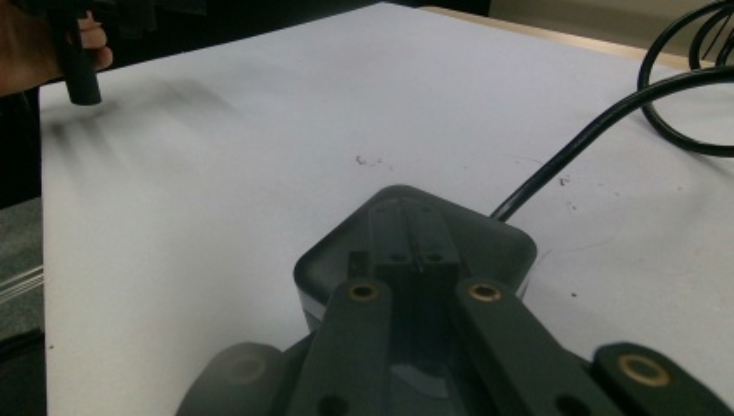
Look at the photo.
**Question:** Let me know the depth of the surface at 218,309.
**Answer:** About 17.6 cm from the camera.

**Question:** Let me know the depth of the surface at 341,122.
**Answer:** About 30.8 cm from the camera.

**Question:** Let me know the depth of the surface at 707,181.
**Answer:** About 21.9 cm from the camera.

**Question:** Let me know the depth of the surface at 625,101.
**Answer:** About 16.4 cm from the camera.

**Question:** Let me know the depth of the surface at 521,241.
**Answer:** About 11.6 cm from the camera.

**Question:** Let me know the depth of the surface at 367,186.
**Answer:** About 24.0 cm from the camera.

